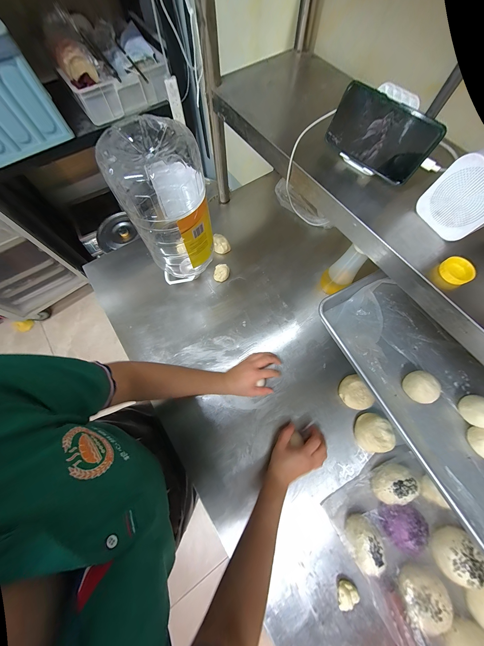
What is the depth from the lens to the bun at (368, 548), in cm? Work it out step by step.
Edges: (354, 513), (376, 576)
Physical size parallel to the image plane ~ 13.0 cm
Size in the image = sqrt((376 - 354)**2 + (576 - 513)**2) = 67 px
Focal length ~ 210 px
Distance from the camera = focal length * physical size / size in the image = 210 * 13.0 / 67 = 40.7 cm
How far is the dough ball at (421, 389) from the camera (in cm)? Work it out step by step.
Edges: (401, 387), (441, 387)
Physical size parallel to the image plane ~ 7.3 cm
Size in the image = 441 - 401 = 40 px
Distance from the camera = focal length * physical size / size in the image = 210 * 7.3 / 40 = 38.3 cm
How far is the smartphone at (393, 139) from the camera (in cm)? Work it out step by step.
Edges: (334, 112), (425, 160)
Physical size parallel to the image plane ~ 16.2 cm
Size in the image = sqrt((425 - 334)**2 + (160 - 112)**2) = 103 px
Distance from the camera = focal length * physical size / size in the image = 210 * 16.2 / 103 = 33.0 cm
